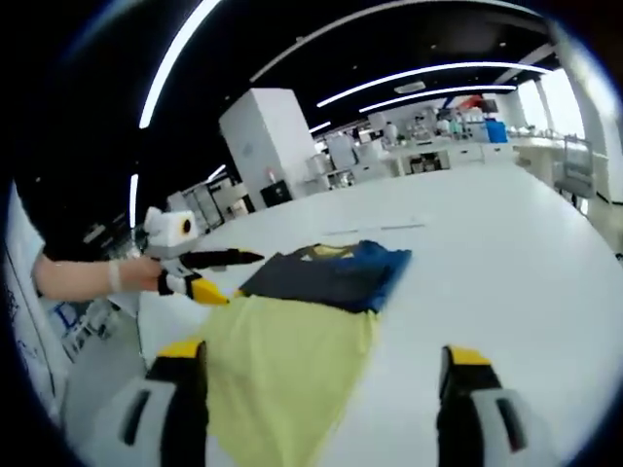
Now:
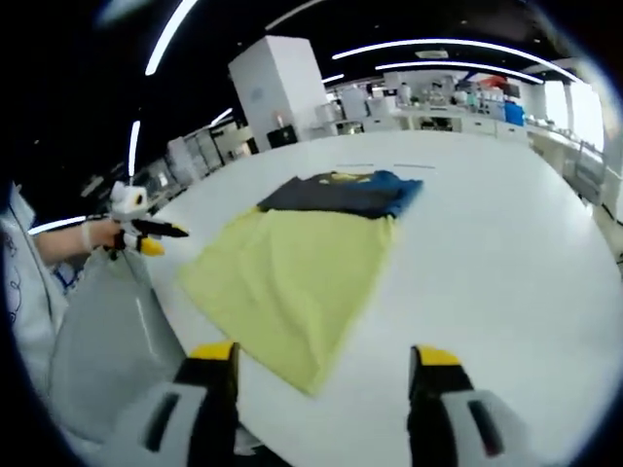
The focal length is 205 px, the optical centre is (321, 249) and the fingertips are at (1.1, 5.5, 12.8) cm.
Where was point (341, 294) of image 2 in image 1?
[314, 412]
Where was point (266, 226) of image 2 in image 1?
[247, 316]
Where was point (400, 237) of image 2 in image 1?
[384, 332]
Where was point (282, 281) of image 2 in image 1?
[260, 392]
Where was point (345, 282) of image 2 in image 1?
[318, 399]
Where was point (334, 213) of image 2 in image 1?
[314, 305]
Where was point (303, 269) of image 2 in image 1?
[278, 378]
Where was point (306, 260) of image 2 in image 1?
[281, 368]
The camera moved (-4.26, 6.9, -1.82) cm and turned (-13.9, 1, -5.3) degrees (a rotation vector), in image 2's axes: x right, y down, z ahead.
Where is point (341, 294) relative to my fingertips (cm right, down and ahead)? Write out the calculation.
Same point in image 1: (314, 412)
Lens distortion: too large to triangulate
Depth by eye ≈ 20.5 cm
Right of the camera = (x − centre x) × depth / focal length = (341 − 321) × 20.5 / 205 = 2.0 cm
Down from the camera = (y − centre y) × depth / focal length = (294 − 249) × 20.5 / 205 = 4.5 cm
Offset = (right, down, depth) − fingertips = (2.0, 4.5, 20.5) − (1.1, 5.5, 12.8) = (0.9, -1.0, 7.7) cm
Would the fingertips close on that exact spot? no
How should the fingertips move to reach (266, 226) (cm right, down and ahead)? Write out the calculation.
Same point in image 1: (247, 316)
Lens distortion: too large to triangulate
Depth by eye ≈ 35.3 cm
Right of the camera ≈ -9.8 cm
Down from the camera ≈ -4.2 cm
Offset = (right, down, depth) − fingertips = (-9.8, -4.2, 35.3) − (1.1, 5.5, 12.8) = (-10.9, -9.7, 22.5) cm
Would the fingertips close on that exact spot? no
